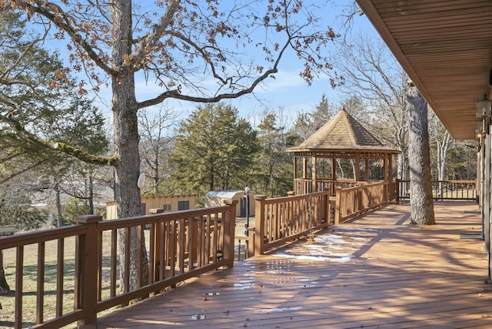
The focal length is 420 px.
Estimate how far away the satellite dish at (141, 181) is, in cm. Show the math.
Opposite edges: (143, 172), (139, 188)
Actual size ≈ 39.2 cm
Size in the image = sqrt((143 - 139)^2 + (188 - 172)^2) = 16 px
Distance from the camera = focal length * actual size / size in the image = 420 * 39.2 / 16 = 1029.0 cm
